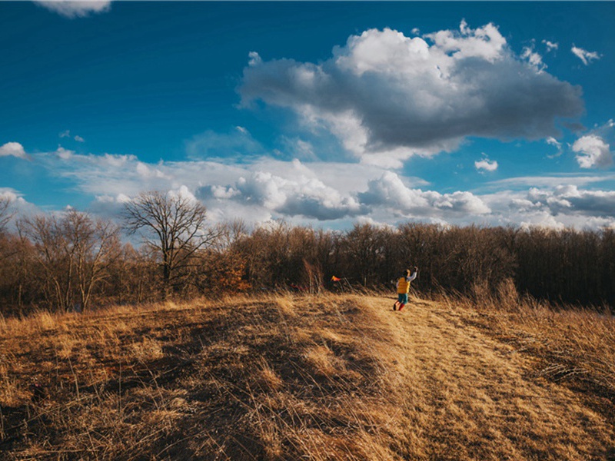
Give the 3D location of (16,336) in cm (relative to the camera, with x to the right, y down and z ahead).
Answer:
(-966, 351, 988)

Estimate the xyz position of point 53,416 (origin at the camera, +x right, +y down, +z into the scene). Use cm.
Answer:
(-416, 304, 486)

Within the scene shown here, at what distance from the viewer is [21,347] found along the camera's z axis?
871 cm

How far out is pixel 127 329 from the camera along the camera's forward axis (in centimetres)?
978

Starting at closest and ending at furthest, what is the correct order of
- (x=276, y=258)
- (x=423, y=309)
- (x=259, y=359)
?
(x=259, y=359), (x=423, y=309), (x=276, y=258)

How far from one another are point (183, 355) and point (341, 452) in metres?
5.31

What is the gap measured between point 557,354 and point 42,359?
12885 millimetres

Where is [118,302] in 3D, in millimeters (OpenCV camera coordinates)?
(-23106, 8800, 36406)

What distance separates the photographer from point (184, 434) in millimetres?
4113

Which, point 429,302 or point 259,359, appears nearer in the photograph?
point 259,359

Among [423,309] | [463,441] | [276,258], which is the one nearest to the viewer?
[463,441]

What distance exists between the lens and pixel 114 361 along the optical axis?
7316 millimetres

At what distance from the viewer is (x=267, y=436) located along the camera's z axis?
150 inches

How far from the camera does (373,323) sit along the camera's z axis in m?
8.52

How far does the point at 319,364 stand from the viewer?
19.7 ft

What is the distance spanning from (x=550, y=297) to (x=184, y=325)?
4993 centimetres

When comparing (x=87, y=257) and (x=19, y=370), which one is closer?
(x=19, y=370)

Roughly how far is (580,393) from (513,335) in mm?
3392

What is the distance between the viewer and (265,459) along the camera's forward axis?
3.55 m

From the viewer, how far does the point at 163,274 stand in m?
28.1

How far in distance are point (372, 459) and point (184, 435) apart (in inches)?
101

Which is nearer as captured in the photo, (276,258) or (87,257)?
(87,257)

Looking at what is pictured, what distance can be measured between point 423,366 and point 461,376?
28.1 inches
